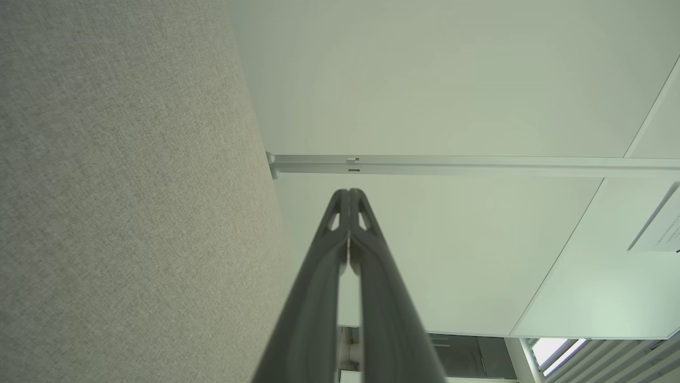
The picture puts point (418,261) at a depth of 99.7 centimetres.
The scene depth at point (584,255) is 92.2 centimetres.
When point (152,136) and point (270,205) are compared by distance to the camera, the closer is point (152,136).
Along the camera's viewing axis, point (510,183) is 77.2 centimetres out.
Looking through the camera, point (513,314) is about 115.2 centimetres away.
